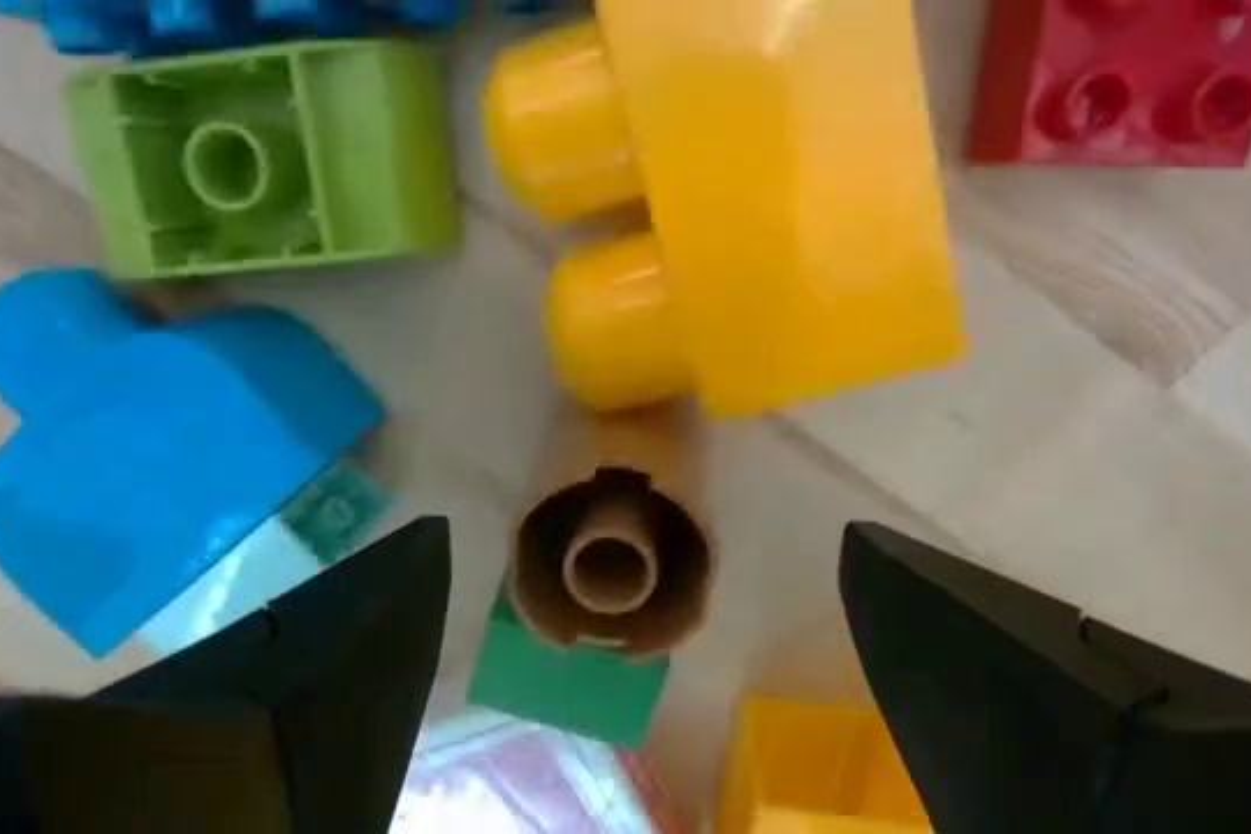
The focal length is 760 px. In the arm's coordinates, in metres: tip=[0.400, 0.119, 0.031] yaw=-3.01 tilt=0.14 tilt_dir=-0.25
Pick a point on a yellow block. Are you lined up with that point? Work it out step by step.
Yellow block: pixel (816, 772)
Going straight down, the gripper lands at: (652, 548)
Offset right in the picture ≈ 0.032 m
Offset up in the picture ≈ -0.057 m
Picture right, in the arm's axes = (cos(yaw), sin(yaw)) = (cos(-3.01), sin(-3.01)) = (-0.991, -0.131)
Picture up, in the arm's axes = (-sin(yaw), cos(yaw)) = (0.131, -0.991)
Move = offset right × picture right + offset up × picture up = 0.032 × (-0.991, -0.131) + (-0.057) × (0.131, -0.991) = (-0.039, 0.052) m
Target = tip + move = (0.400, 0.119) + (-0.039, 0.052) = (0.361, 0.171) m
Length of the move = √((-0.039)² + 0.052²) = 0.065 m
Lined up (within 0.02 m)? 0.065 ≥ 0.02, so no
